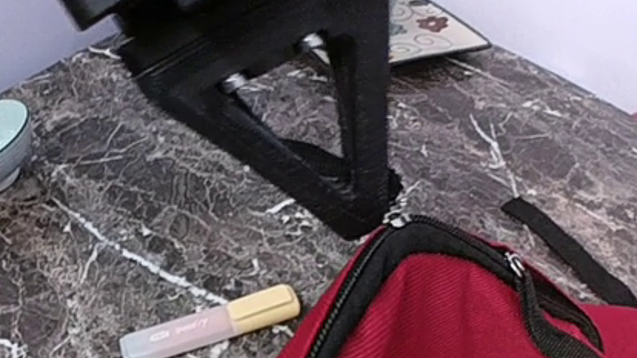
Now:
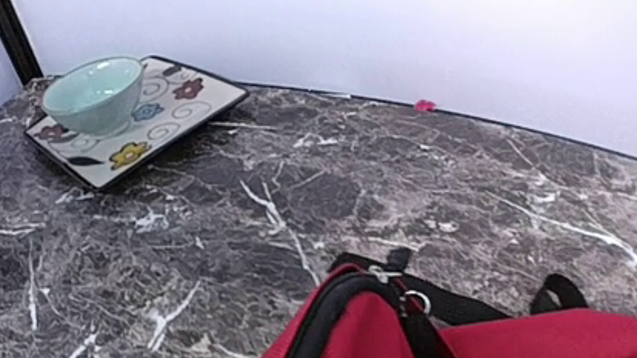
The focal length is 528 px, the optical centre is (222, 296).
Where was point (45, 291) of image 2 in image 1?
hidden
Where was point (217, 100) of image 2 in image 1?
[459, 41]
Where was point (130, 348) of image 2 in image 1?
hidden
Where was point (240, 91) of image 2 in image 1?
[483, 41]
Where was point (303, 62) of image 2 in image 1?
[543, 38]
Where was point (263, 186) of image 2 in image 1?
[490, 127]
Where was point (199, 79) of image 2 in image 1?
[444, 18]
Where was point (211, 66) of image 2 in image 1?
[458, 12]
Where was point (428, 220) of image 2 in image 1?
[628, 210]
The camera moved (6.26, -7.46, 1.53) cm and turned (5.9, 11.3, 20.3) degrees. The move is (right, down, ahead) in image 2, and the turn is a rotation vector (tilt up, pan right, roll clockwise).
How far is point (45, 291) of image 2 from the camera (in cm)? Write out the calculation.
In image 1: hidden, so can't triangulate
Depth by eye ≈ 44.9 cm
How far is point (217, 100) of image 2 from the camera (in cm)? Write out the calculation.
In image 1: (459, 41)
Lens distortion: too large to triangulate
Depth by eye ≈ 56.2 cm
